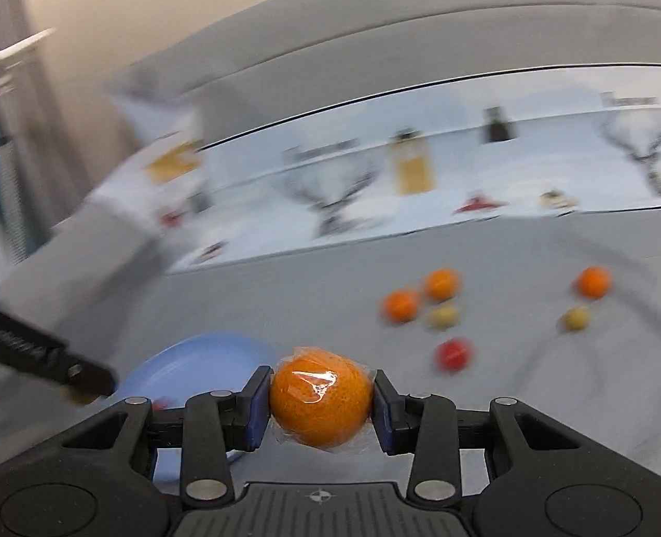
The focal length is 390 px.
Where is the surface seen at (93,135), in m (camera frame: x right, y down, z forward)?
(-0.697, -0.404, 0.949)

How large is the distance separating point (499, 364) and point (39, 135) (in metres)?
1.167

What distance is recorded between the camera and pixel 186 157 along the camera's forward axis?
691mm

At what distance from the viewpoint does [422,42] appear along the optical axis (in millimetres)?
573

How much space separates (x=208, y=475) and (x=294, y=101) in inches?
27.15

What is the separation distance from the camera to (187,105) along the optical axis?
2.227ft

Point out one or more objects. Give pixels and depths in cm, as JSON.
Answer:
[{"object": "wrapped orange", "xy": [319, 401], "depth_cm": 11.2}]

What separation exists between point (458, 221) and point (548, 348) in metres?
0.278

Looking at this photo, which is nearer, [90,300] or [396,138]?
[90,300]

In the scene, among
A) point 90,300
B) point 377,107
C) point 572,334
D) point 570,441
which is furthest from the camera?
point 377,107

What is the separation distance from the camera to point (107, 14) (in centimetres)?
74.2

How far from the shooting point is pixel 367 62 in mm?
607

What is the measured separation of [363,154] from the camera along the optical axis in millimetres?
670

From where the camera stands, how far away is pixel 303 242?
636mm

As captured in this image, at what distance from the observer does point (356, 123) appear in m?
0.653

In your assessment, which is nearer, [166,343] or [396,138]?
[166,343]

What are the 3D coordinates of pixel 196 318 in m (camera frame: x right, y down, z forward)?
(-0.191, 0.070, 0.528)

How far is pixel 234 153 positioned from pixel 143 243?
0.828 ft
